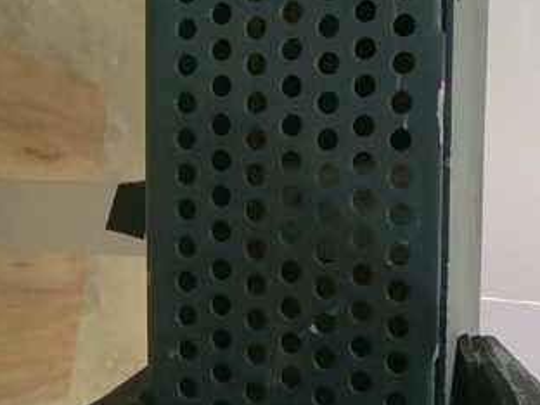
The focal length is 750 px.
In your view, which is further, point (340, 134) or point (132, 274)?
point (132, 274)

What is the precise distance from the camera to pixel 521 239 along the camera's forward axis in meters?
0.91

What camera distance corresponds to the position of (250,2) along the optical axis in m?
0.10

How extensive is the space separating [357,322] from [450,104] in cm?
3.1

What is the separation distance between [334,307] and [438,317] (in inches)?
0.54

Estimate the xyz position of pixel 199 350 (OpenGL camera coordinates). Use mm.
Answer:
(-9, -21, -105)

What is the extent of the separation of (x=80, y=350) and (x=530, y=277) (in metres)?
0.64

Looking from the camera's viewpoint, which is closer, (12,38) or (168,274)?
(168,274)

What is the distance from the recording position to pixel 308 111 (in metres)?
0.10

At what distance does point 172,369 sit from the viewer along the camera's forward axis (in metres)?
0.11

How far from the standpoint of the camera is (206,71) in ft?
0.34

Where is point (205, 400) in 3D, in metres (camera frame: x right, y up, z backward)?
(-0.009, -0.028, -0.105)

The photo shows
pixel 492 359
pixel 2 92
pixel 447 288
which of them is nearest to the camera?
pixel 447 288

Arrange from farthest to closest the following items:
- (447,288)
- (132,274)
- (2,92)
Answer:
(132,274) → (2,92) → (447,288)

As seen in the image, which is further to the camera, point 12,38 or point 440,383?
point 12,38

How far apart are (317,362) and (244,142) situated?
31 millimetres

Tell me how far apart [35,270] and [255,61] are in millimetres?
432

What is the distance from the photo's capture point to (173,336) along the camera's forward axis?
10.7cm

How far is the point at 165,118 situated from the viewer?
0.347 ft

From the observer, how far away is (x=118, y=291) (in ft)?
1.99

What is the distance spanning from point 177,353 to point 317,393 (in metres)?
0.02

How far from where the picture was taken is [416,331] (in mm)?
95

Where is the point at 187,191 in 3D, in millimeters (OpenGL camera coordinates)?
(-11, 1, -104)
